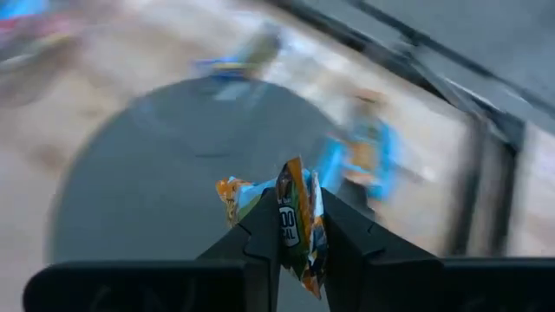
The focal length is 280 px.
> Find the difference in distance from the camera, the surface at (426, 165) versus the surface at (374, 237).
a. 20.8 cm
b. 13.0 cm
c. 33.2 cm
d. 53.0 cm
c
> Find the difference in distance from the camera, the surface at (482, 42) versus the surface at (261, 141).
a. 12.1 cm
b. 22.8 cm
c. 6.4 cm
a
> For this image, is the surface at (466, 209) less than 20 cm away from the camera?
a. Yes
b. No
b
> The surface at (191, 251) — depth?
a. 31.2 cm
b. 16.6 cm
a
> What's the distance from my viewpoint to the surface at (149, 127)?
a. 129.5 cm
b. 66.7 cm
c. 34.3 cm
c
